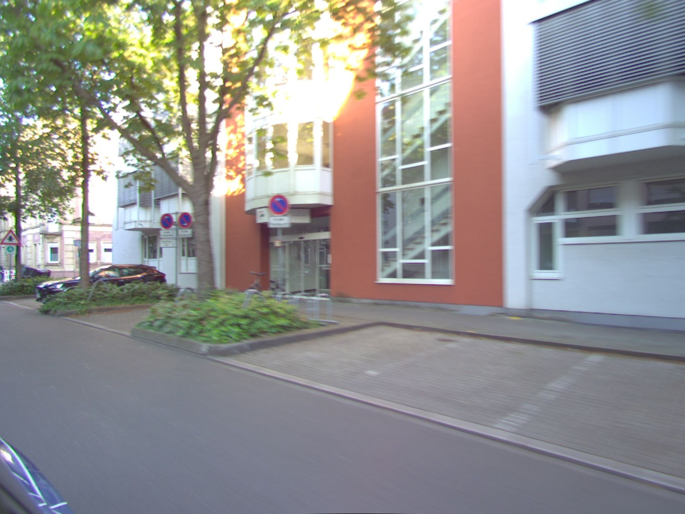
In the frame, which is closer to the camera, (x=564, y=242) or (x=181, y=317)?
(x=181, y=317)

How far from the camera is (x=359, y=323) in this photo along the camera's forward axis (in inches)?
394

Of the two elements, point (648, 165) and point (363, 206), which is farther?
point (363, 206)

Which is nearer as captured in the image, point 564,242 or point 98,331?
point 98,331

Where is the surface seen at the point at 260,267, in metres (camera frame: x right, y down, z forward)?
(-3.38, 0.41, 17.91)

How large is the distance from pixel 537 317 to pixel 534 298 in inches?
17.4

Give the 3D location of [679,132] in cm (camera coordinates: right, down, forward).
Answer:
(587, -210, 717)

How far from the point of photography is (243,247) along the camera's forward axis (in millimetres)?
18750

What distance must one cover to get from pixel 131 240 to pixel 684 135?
1068 inches

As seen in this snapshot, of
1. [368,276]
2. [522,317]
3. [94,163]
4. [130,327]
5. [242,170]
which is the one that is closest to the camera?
[522,317]

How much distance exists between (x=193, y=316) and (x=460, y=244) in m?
6.99

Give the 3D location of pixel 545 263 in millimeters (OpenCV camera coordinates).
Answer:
(5044, 152, 10381)

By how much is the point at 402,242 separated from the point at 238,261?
7775 mm

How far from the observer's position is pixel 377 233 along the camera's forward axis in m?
13.6

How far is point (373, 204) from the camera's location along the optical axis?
1367 centimetres

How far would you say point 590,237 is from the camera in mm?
10843

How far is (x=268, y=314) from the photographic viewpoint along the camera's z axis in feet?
27.5

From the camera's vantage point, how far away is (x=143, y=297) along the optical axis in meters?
15.4

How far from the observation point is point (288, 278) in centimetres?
1745

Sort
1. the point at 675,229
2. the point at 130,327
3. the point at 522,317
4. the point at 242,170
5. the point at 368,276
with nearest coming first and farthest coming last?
1. the point at 675,229
2. the point at 522,317
3. the point at 130,327
4. the point at 368,276
5. the point at 242,170

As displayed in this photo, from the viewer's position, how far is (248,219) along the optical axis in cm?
1852

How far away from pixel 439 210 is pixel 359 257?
3.05 metres

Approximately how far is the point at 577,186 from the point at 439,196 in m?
5.05
